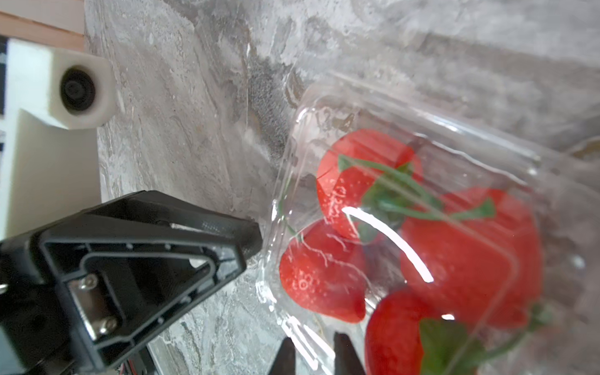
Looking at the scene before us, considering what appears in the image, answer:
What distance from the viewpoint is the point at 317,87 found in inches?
5.71

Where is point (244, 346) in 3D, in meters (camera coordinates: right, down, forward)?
(-0.041, 0.111, 0.211)

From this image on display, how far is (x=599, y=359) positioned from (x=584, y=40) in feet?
0.289

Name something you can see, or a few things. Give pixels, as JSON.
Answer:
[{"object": "clear plastic clamshell container", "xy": [539, 163]}]

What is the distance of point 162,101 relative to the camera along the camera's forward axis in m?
0.277

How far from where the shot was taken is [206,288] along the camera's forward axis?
122mm

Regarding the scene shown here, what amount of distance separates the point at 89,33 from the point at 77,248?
451 millimetres

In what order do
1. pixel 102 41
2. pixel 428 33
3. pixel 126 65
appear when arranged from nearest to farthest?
pixel 428 33 → pixel 126 65 → pixel 102 41

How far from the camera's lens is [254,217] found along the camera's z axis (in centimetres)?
19.1

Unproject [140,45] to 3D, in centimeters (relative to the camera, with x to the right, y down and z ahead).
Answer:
(-16.4, -13.7, 30.4)

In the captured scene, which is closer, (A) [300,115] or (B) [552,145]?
(B) [552,145]

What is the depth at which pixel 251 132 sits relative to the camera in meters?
0.187

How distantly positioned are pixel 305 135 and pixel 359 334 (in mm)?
100

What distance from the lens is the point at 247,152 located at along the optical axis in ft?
0.626

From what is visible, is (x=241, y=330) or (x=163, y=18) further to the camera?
(x=163, y=18)

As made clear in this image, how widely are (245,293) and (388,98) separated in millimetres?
159

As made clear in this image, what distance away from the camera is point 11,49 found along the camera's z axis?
11.3 cm

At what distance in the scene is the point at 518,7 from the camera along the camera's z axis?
0.085 m
